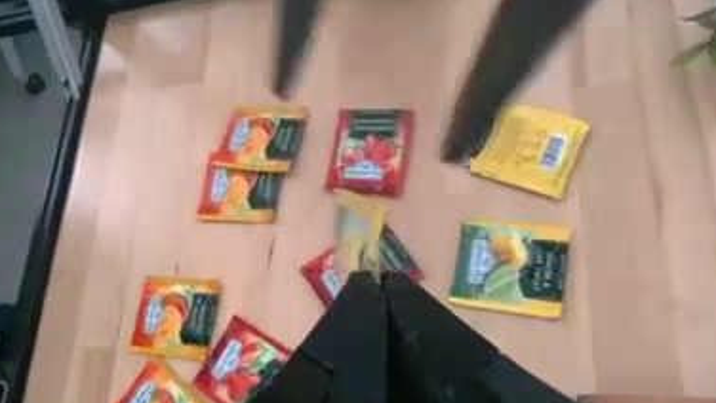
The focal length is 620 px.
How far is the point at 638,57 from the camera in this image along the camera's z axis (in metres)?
0.479

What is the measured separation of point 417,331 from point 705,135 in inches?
16.92

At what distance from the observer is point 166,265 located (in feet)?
1.744

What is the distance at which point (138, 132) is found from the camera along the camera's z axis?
1.973 feet

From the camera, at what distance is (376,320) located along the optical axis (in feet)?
0.297

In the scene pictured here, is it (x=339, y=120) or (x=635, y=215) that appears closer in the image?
(x=635, y=215)

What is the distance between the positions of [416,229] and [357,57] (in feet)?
0.572

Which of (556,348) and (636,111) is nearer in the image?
(556,348)

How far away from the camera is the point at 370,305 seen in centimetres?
9.7

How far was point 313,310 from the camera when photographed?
47.6 cm

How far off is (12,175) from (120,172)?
152.3 centimetres

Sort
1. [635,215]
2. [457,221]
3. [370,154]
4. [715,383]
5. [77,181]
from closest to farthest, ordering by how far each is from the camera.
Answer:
[715,383]
[635,215]
[457,221]
[370,154]
[77,181]

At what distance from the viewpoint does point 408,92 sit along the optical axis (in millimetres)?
527

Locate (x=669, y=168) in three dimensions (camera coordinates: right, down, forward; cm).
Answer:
(21.4, -2.3, 44.2)

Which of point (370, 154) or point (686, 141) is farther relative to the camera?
point (370, 154)

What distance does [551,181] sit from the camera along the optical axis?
45.8 cm

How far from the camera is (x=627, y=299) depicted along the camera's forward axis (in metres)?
0.417

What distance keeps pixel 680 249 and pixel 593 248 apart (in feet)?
0.175

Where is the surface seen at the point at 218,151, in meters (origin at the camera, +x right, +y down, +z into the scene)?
(-0.127, -0.046, 0.552)

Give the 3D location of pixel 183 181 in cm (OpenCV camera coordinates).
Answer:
(-16.1, -1.8, 56.1)

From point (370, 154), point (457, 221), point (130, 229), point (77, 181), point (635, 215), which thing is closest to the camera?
point (635, 215)

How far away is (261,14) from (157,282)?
281mm

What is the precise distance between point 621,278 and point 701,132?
0.393 feet
